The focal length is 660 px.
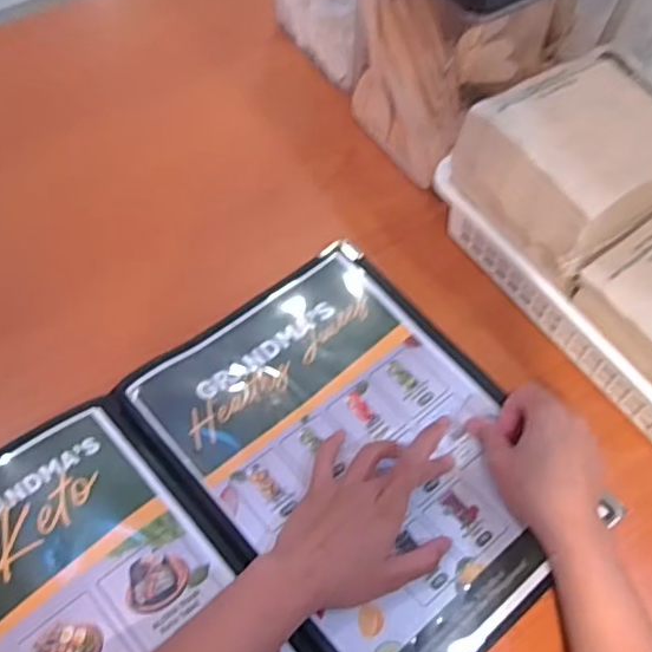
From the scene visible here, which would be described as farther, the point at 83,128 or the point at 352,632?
the point at 83,128

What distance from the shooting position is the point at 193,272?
59.4cm

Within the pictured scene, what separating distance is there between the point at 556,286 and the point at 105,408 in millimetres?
347

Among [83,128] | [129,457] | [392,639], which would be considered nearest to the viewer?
[392,639]

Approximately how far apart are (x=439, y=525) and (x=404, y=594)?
0.187 ft

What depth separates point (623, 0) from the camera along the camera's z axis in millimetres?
587

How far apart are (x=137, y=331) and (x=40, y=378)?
84 mm

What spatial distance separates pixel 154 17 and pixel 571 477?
2.204 ft

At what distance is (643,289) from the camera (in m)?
0.473

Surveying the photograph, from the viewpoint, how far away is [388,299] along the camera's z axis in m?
0.555

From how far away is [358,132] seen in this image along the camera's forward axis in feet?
2.164

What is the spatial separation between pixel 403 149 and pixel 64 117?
328 millimetres

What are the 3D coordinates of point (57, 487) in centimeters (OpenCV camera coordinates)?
(-18.2, 11.1, 44.5)

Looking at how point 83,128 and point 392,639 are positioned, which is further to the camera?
point 83,128

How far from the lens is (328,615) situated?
1.364 ft

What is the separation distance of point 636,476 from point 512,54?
13.56 inches

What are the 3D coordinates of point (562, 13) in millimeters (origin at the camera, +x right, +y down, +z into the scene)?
(196, -253, 581)

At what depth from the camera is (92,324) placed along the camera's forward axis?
0.562 m

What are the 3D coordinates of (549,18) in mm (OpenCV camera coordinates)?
(187, -252, 588)

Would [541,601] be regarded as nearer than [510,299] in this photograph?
Yes

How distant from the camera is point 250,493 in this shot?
1.516ft

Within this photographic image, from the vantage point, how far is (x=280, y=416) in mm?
499

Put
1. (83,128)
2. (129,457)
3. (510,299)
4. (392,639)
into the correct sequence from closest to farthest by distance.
(392,639)
(129,457)
(510,299)
(83,128)
